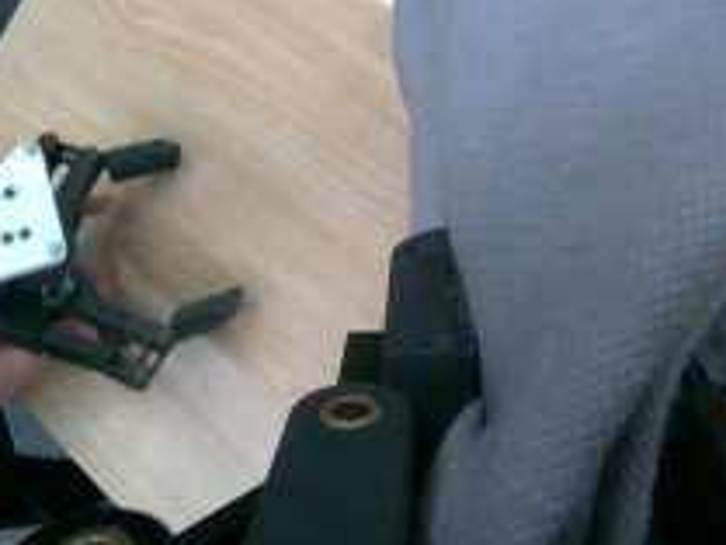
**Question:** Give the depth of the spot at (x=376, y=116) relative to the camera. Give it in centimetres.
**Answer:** 40.5cm

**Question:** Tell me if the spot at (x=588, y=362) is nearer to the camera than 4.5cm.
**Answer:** No

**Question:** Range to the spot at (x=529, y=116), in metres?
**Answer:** 0.086m

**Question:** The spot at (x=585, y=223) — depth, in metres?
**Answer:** 0.071m

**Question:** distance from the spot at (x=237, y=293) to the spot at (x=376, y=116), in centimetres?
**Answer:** 12.1cm

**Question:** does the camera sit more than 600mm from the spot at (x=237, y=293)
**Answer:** No

